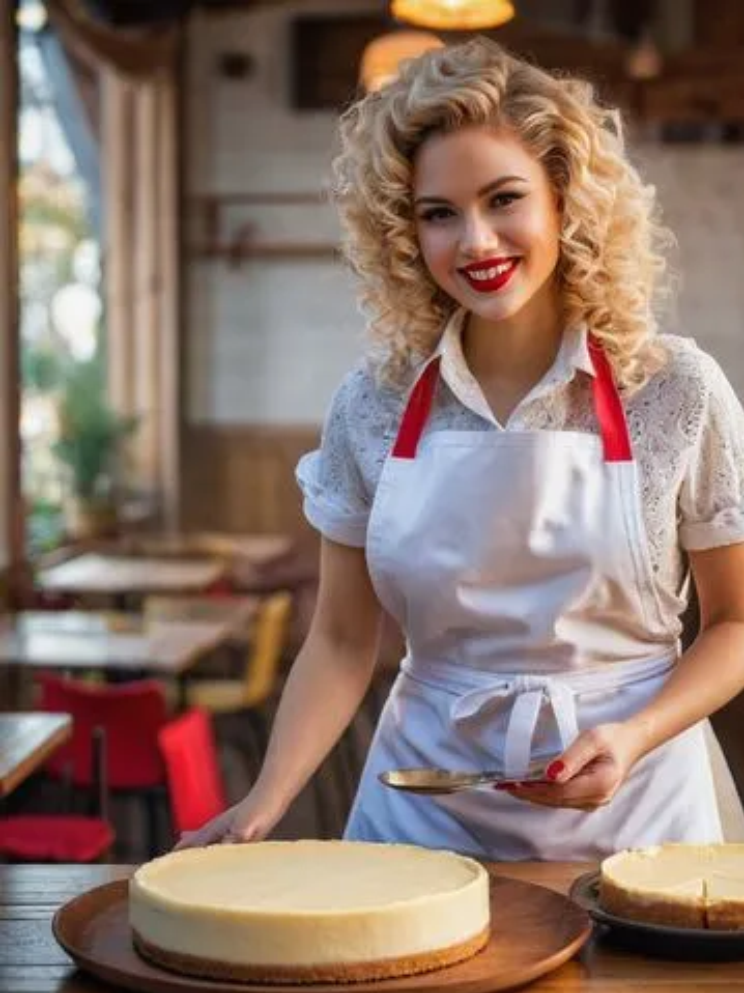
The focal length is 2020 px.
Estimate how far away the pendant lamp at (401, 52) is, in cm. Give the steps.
Endpoints: (361, 85), (435, 35)
Real span ≈ 39.3 cm
Apparent span = √((435 − 361)² + (85 − 35)²) = 89 px
Depth = focal length × real span ÷ apparent span = 2020 × 39.3 ÷ 89 = 892.0 cm
